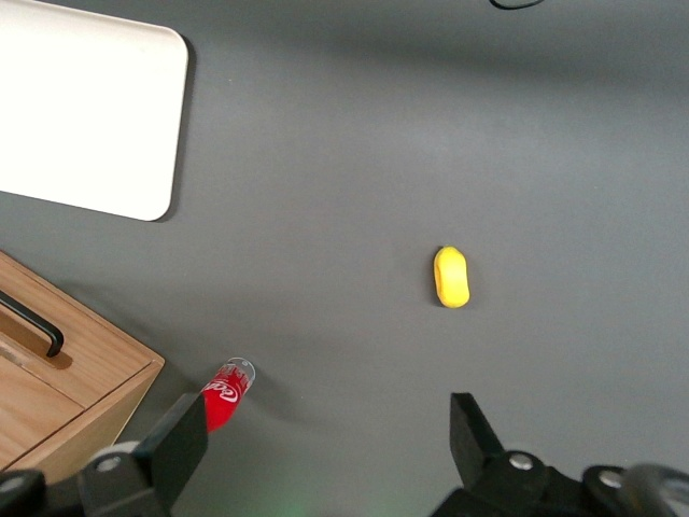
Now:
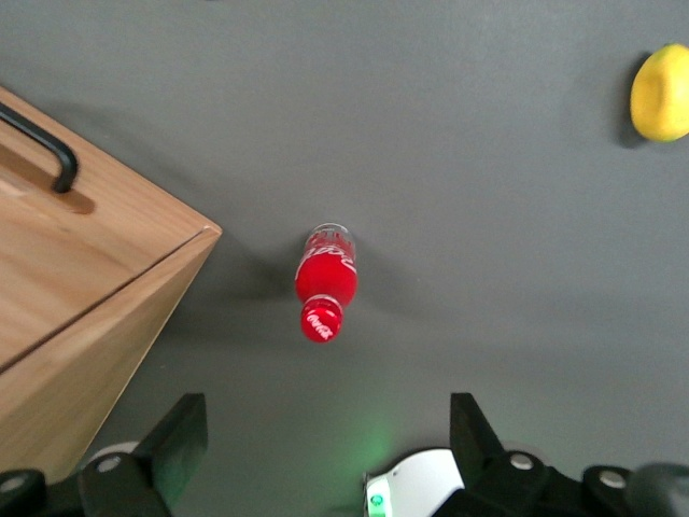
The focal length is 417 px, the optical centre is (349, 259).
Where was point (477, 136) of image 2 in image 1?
[333, 300]
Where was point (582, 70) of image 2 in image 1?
[399, 258]
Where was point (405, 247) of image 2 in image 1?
[291, 373]
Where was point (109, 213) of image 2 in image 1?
[80, 365]
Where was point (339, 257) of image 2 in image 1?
[220, 392]
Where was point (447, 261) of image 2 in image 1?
[322, 384]
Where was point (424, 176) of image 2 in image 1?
[299, 326]
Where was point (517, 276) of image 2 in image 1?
[375, 395]
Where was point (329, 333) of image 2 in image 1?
hidden
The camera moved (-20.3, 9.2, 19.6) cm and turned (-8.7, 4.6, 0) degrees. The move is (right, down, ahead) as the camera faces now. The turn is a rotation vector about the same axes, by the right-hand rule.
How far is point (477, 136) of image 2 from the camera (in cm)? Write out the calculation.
In image 1: (333, 300)
Lens distortion: small
With the camera's turn undone = (333, 300) rotated by (8.7, -4.6, 0) degrees = (299, 237)
Disparity in x = 299 - 477 = -178 px
Pixels from centre = 299 - 349 = -50 px
Depth = (focal length × move right - pixels from centre × move ahead) / disparity = (417 × (-20.3) - (-50) × 19.6) / (-178) = (-8465.1 - (-980)) / (-178) = -7485.1 / (-178) = 42.1 cm
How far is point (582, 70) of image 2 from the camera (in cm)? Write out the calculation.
In image 1: (399, 258)
Lens distortion: small
With the camera's turn undone = (399, 258) rotated by (8.7, -4.6, 0) degrees = (366, 194)
Disparity in x = 366 - 582 = -216 px
Pixels from centre = 366 - 349 = 17 px
Depth = (focal length × move right - pixels from centre × move ahead) / disparity = (417 × (-20.3) - 17 × 19.6) / (-216) = (-8465.1 - 333.2) / (-216) = -8798.3 / (-216) = 40.7 cm
